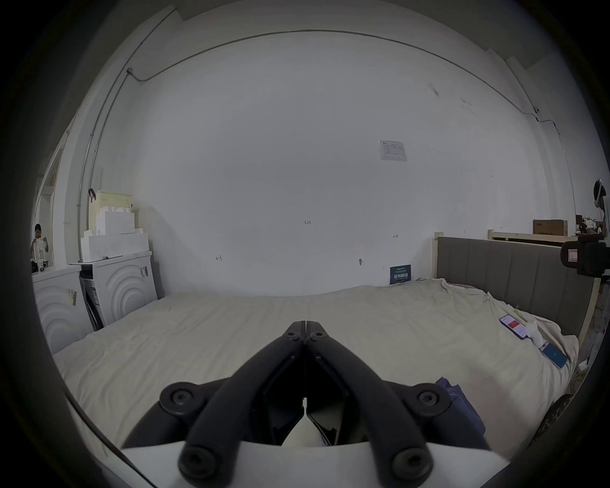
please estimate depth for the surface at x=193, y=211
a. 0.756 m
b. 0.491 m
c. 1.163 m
c
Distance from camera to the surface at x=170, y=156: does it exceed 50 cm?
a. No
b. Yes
b
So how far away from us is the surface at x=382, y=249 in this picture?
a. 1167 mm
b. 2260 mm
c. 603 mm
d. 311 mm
a
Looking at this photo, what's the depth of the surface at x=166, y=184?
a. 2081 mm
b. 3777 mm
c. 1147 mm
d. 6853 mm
c
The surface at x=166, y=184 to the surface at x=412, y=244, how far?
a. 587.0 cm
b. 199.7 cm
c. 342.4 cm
b
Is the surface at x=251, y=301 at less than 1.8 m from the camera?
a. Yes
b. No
a
